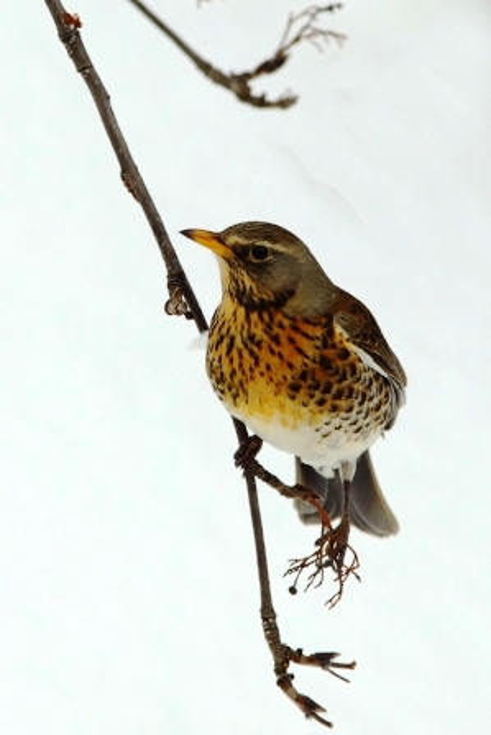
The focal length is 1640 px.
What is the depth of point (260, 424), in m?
0.695
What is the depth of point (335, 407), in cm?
70.1
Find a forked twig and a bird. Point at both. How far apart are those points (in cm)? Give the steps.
Forked twig: pixel (327, 538), depth ~ 67.6 cm
Bird: pixel (302, 369), depth ~ 69.3 cm
Difference across the image ~ 7.0 cm
Depth difference = 69.3 - 67.6 = 1.7 cm
Straight-line distance = sqrt(difference across the image**2 + depth difference**2) = sqrt(7.0**2 + 1.7**2) = 7.2 cm
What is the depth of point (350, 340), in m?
0.714
